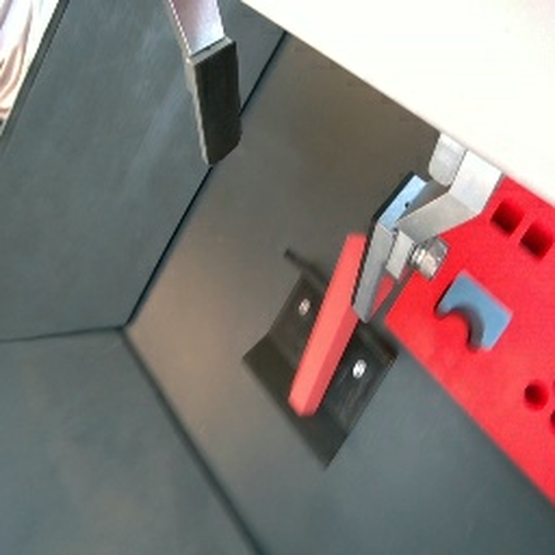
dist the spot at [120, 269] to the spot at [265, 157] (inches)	8.9
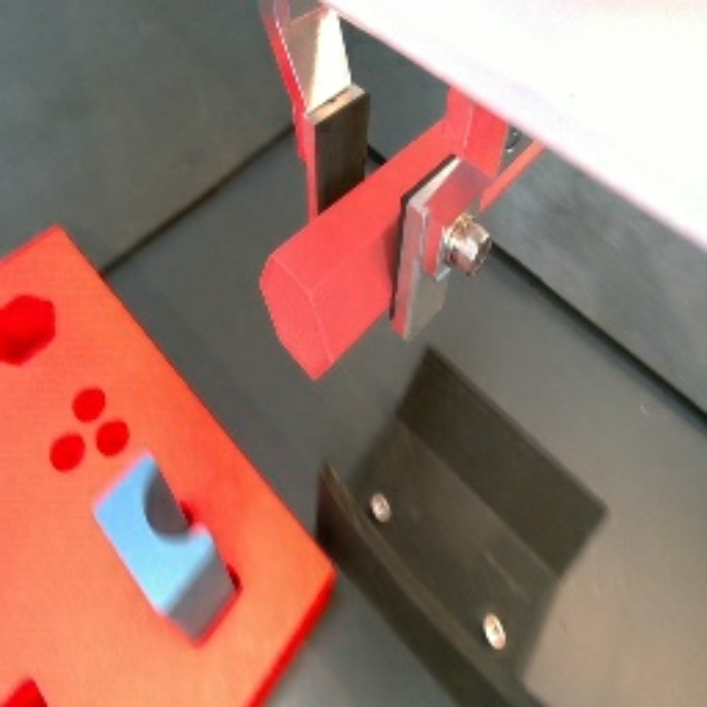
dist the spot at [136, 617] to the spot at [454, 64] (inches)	7.5
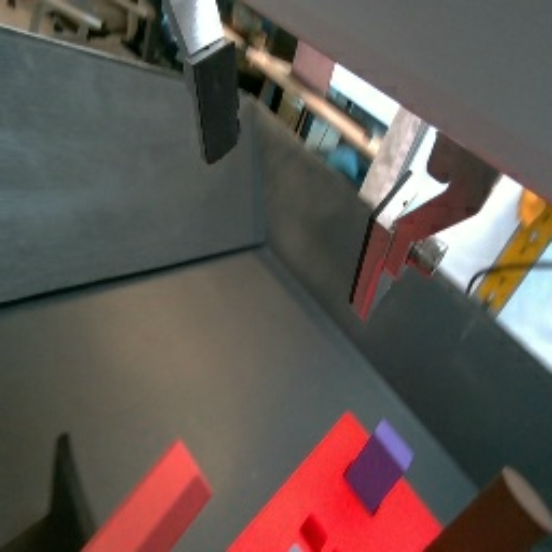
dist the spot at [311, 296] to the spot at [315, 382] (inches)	5.9
